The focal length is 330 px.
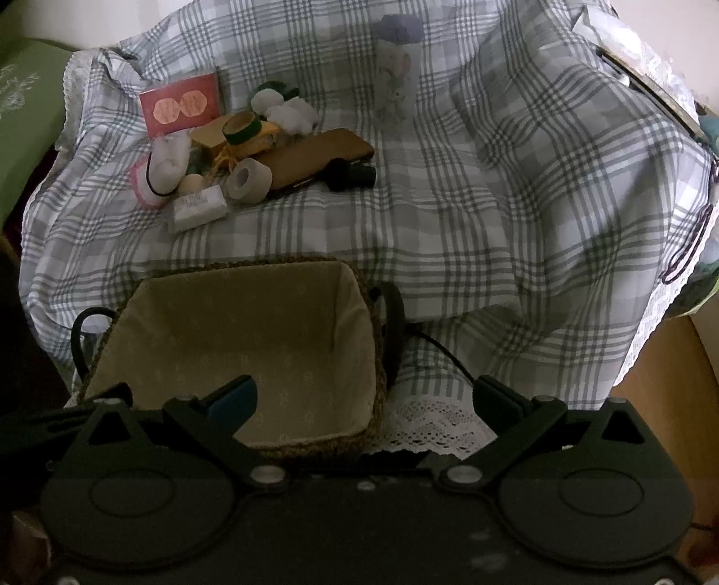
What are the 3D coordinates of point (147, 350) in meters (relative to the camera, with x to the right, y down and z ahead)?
(-0.220, 0.051, 0.282)

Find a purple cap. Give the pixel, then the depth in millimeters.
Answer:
[401, 29], 335 millimeters

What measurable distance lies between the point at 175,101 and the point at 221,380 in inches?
18.34

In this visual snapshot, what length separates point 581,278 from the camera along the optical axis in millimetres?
299

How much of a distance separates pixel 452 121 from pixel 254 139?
29.5cm

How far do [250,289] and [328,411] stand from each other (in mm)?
140

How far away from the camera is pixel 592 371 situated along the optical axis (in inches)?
11.42

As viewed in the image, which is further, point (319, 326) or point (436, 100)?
point (436, 100)

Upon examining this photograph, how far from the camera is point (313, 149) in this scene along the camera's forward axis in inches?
15.51

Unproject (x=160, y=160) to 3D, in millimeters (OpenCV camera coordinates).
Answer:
(-237, -159, 308)

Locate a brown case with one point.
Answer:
(319, 155)

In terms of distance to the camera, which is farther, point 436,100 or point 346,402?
point 436,100

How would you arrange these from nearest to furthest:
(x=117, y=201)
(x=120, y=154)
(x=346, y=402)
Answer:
1. (x=346, y=402)
2. (x=117, y=201)
3. (x=120, y=154)

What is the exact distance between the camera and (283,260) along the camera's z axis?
31.6 cm

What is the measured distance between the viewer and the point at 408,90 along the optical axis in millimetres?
419

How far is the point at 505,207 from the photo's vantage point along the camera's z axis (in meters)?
0.356

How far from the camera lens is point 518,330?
1.146 ft

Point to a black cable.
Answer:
[444, 351]

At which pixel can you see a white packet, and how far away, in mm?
(200, 209), 313 mm

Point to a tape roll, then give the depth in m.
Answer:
[247, 180], 0.351 m

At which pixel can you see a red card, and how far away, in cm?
[179, 106], 43.9 cm

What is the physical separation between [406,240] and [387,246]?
22 millimetres

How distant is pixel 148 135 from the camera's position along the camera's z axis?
46.7cm
